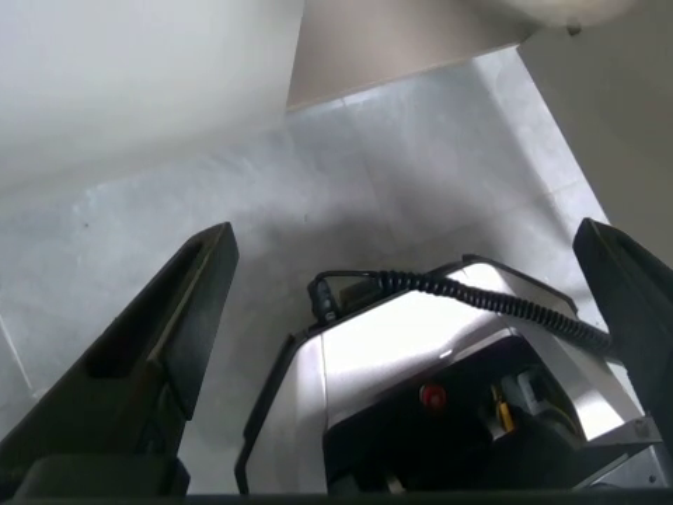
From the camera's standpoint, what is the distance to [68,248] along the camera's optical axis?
2.143 ft

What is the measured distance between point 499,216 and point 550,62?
26.0cm

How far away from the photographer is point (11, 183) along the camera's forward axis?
0.46 m

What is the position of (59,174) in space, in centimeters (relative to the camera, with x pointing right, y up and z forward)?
(-28.0, 7.9, 48.7)

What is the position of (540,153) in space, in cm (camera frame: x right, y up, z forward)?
(36.3, 17.6, 78.4)

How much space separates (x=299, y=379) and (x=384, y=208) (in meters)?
0.35

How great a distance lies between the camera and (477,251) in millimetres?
774

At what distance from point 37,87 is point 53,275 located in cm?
42.0

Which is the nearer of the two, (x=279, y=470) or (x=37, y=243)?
(x=279, y=470)

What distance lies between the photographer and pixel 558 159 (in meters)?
0.79

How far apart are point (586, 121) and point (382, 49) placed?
0.993 ft

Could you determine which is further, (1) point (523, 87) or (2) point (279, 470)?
(1) point (523, 87)

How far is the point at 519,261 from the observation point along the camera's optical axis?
0.79 meters

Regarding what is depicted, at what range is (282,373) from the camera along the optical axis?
47.7 centimetres

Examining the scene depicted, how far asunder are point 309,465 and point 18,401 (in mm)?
405

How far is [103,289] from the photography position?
66.3cm

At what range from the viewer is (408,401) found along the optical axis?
50.2 centimetres

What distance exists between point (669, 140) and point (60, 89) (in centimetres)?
61.3

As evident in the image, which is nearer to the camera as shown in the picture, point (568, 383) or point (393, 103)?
point (568, 383)

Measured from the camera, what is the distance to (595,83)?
0.57 m

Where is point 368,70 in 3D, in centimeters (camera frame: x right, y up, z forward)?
(4.3, 24.3, 61.1)

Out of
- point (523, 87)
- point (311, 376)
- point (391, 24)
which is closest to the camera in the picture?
point (311, 376)

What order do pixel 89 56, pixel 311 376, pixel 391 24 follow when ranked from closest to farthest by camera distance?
1. pixel 89 56
2. pixel 311 376
3. pixel 391 24
